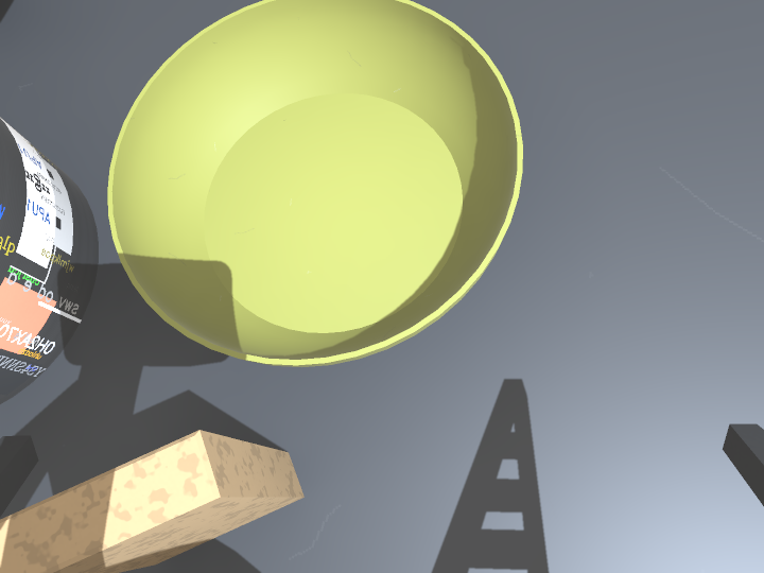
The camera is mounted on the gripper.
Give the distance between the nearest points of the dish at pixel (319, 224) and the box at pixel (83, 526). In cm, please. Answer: 1.7 centimeters
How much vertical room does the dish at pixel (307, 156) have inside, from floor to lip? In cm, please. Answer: 2.7 centimeters
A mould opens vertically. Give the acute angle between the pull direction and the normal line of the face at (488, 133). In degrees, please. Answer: 63 deg
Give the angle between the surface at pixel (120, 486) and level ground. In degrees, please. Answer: 0 deg
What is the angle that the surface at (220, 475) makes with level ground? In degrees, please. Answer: 90 deg
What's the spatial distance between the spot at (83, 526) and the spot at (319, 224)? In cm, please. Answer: 9.9 centimeters
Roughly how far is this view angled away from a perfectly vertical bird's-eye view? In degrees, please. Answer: 20 deg
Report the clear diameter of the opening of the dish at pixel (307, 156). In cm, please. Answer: 10.2 centimeters
